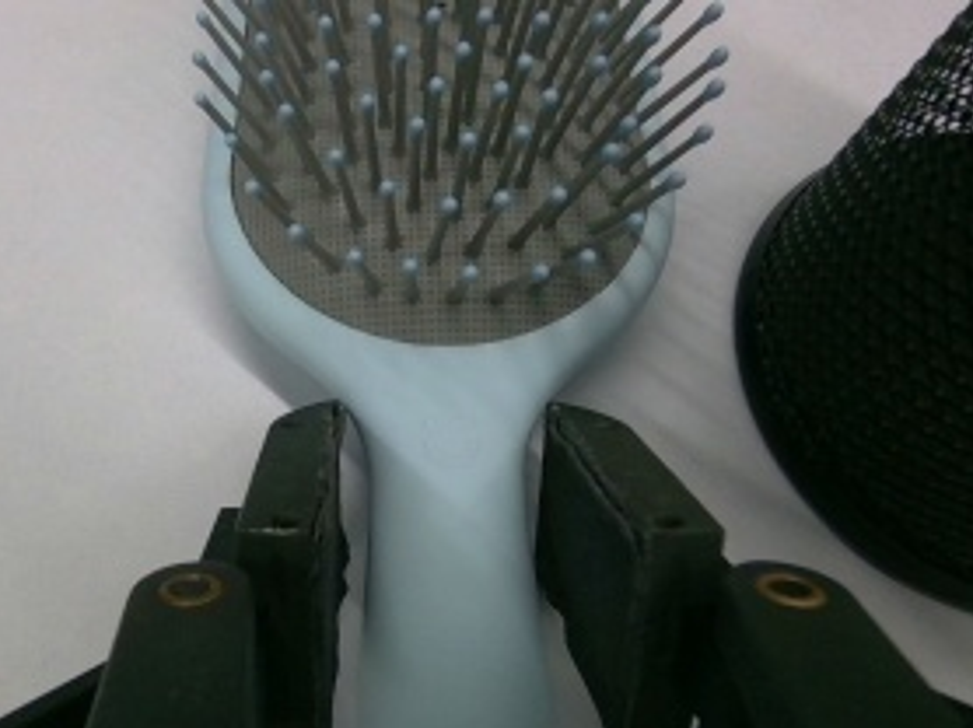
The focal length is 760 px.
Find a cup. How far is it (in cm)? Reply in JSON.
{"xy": [967, 351], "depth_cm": 8.2}
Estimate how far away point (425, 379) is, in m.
0.091
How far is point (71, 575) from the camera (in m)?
0.109
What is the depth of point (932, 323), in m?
0.085
